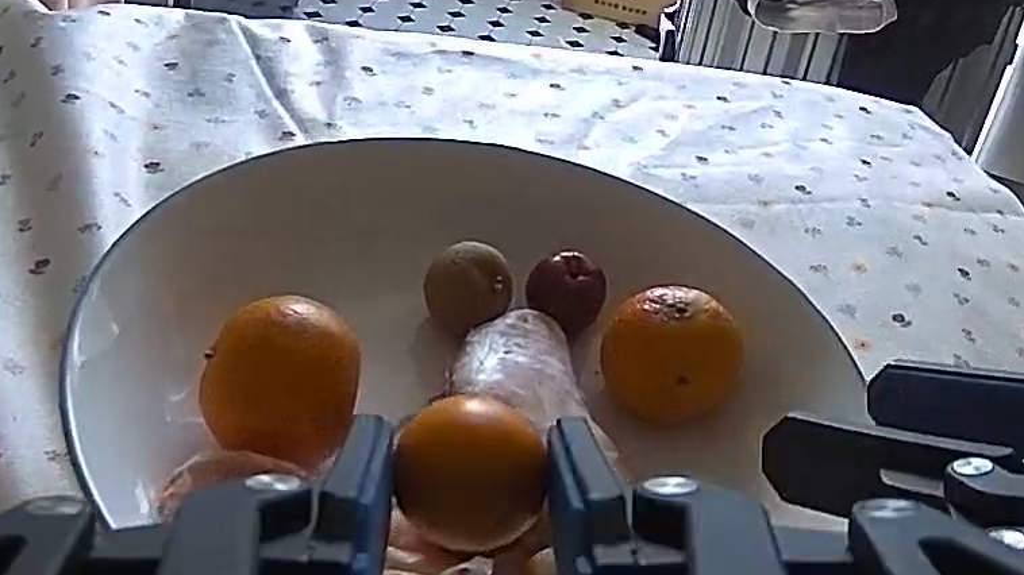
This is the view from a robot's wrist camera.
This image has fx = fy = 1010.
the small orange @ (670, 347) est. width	1.6 in
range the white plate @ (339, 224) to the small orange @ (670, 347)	4.2 in
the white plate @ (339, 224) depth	12.0 in
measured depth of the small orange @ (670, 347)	10.6 in
